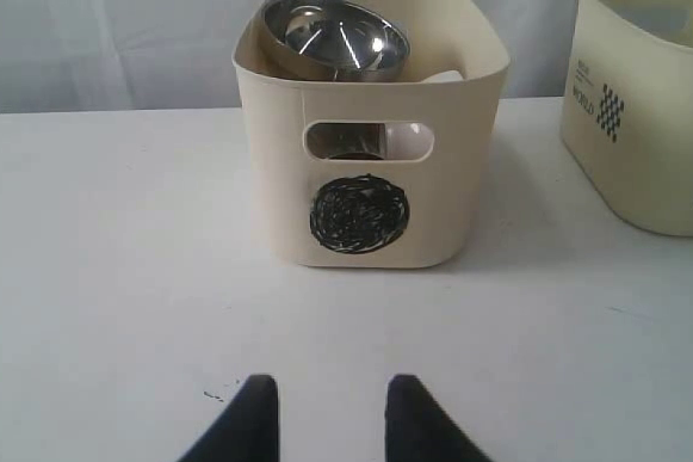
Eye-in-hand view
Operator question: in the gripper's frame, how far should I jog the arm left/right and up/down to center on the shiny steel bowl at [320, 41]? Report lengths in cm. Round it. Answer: In the gripper's frame, pointing the fingers straight at the shiny steel bowl at [320, 41] calls for a shift of 1 cm to the left and 7 cm up.
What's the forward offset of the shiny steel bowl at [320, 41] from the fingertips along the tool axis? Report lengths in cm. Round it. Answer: Approximately 41 cm.
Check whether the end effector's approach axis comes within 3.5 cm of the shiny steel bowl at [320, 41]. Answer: no
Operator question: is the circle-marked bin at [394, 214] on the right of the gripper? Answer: yes
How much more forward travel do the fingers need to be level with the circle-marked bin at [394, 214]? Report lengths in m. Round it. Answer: 0.26 m more.
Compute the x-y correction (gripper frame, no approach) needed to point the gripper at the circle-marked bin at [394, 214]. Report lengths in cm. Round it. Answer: The gripper should go 4 cm to the right and 3 cm down.
